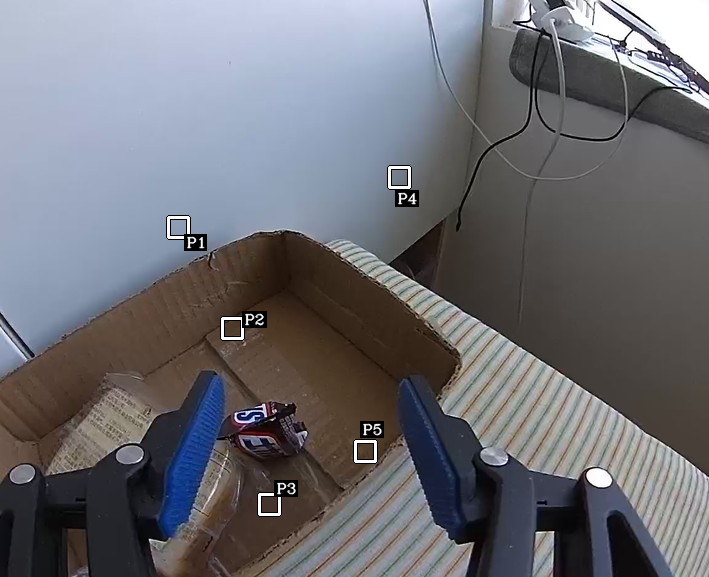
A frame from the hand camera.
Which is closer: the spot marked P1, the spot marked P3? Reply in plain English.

Looks like the spot marked P3.

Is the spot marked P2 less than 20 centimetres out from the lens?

Nope

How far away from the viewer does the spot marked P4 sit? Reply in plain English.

It's 44.2 centimetres away.

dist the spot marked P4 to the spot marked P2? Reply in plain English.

Roughly 27.7 centimetres in a straight line.

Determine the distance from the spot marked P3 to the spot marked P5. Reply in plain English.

Close to 6.4 centimetres.

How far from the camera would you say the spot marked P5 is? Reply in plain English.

Its depth is about 21.3 centimetres.

